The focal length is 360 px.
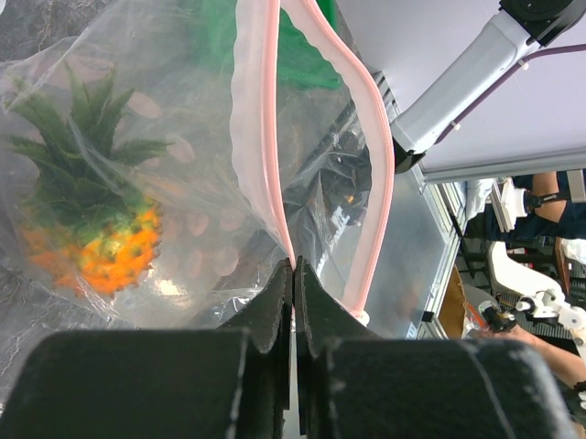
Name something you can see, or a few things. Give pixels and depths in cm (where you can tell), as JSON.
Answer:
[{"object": "orange pineapple", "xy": [96, 230], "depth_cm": 34.0}, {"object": "pinkish zipper", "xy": [267, 137]}]

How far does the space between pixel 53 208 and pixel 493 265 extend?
9.369 feet

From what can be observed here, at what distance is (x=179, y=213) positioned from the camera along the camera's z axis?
1.358ft

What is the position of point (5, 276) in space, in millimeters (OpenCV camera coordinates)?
(-248, 47, 301)

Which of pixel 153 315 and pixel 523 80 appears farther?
pixel 523 80

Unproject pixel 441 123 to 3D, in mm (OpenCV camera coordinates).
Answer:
(193, -133, 481)

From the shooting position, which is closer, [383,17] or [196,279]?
[196,279]

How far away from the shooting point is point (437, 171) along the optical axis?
909 mm

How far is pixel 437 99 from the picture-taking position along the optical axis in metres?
0.474

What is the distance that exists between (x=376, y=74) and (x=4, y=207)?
70.3cm

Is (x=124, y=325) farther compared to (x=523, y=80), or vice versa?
(x=523, y=80)

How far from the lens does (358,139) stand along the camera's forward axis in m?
0.681

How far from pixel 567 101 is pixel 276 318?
0.806 meters

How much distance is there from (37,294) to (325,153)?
0.448m

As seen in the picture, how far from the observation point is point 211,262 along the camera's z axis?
17.52 inches

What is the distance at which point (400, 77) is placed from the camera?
776mm

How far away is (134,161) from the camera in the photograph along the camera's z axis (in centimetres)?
37.7

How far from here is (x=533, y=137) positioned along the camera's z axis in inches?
29.26
